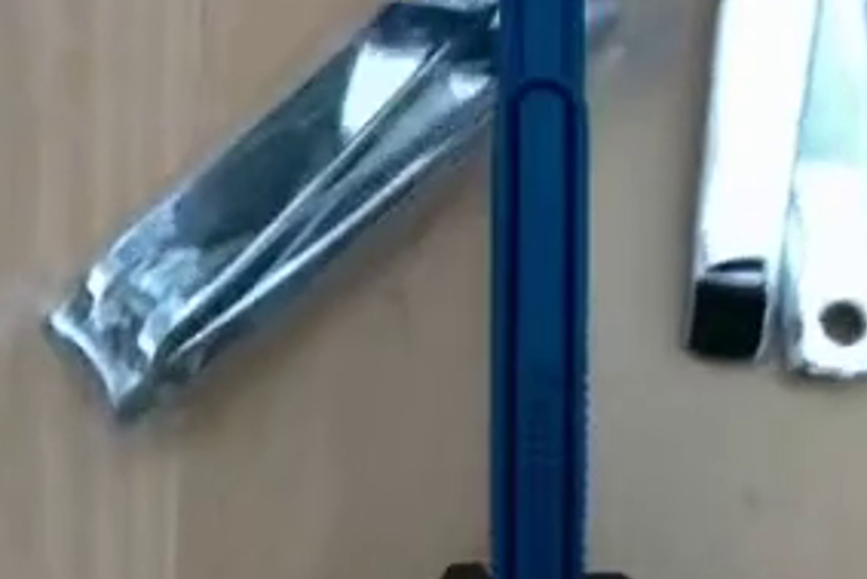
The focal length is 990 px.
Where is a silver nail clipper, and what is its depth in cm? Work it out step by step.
Position in the image: (274, 212)
Edge pixels: (245, 134), (348, 252)
Span in pixels = √((348 - 245)² + (252 - 134)²) = 157 px
Real span ≈ 1.8 cm
Distance = focal length · real span / span in pixels = 990 · 1.8 / 157 = 11.4 cm
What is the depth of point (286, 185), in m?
0.115
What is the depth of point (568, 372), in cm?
9.9
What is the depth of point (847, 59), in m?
0.116
